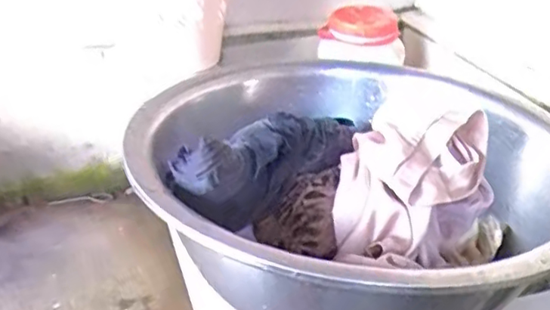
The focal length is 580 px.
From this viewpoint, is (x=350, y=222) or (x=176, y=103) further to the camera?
(x=176, y=103)

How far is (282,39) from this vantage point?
4.296 feet

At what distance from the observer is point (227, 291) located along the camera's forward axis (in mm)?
464

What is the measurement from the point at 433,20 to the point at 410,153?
3.526 feet

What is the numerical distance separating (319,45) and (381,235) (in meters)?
0.877

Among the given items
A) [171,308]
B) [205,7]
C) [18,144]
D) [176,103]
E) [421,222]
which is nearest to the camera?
[421,222]

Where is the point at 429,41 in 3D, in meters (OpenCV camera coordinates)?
(0.373, -0.274, 1.401)

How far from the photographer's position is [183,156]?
1.534 ft

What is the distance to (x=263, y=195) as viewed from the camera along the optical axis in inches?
19.57

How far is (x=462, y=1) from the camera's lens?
1632 millimetres

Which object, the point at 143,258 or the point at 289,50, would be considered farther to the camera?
the point at 289,50

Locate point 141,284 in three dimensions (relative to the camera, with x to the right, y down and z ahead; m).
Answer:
(-0.248, 0.241, 1.079)

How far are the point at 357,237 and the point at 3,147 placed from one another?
997mm

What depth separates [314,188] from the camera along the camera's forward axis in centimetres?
52.5

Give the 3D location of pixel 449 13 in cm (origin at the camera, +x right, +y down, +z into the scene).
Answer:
(46.1, -37.3, 153.9)

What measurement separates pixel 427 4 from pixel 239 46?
1.944 feet

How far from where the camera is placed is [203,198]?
0.467 meters

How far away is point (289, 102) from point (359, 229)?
0.829 ft

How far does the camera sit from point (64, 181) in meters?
1.331

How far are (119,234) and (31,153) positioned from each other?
26.9 centimetres

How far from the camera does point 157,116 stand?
0.600 m

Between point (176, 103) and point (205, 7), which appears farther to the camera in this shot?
point (205, 7)

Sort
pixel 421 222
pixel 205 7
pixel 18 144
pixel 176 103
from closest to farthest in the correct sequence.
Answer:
pixel 421 222 → pixel 176 103 → pixel 205 7 → pixel 18 144
